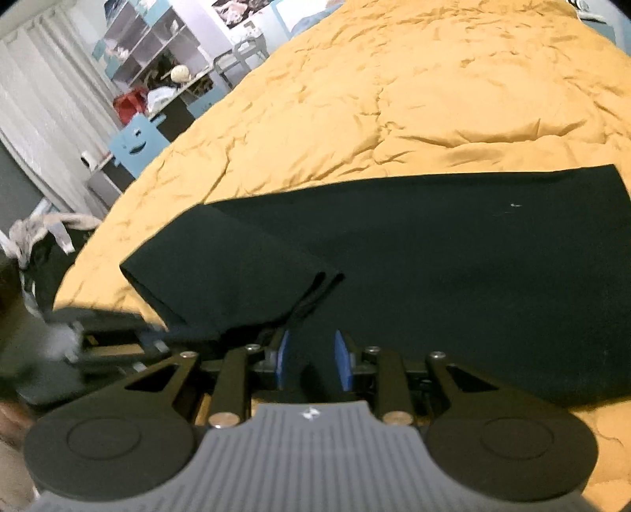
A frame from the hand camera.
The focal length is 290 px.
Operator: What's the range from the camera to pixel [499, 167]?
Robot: 0.231 m from the camera.
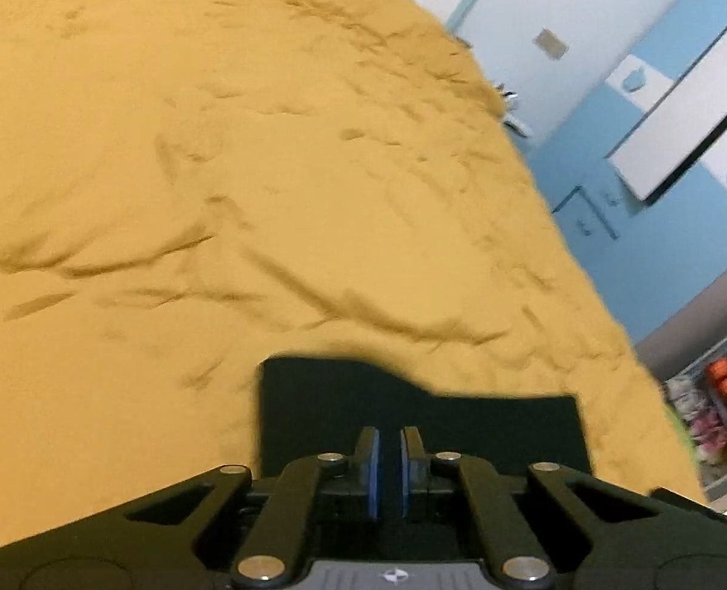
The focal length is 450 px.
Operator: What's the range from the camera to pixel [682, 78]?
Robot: 1.367 m from the camera.
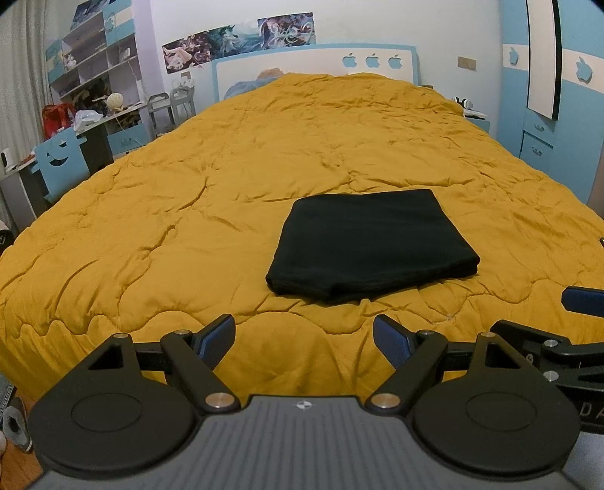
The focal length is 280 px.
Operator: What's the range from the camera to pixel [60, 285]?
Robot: 0.291 m from the camera.
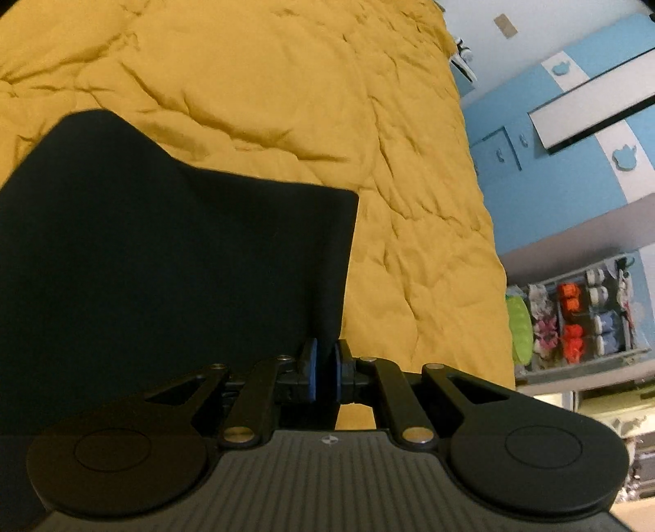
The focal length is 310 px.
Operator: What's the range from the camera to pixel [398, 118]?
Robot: 0.395 m from the camera.
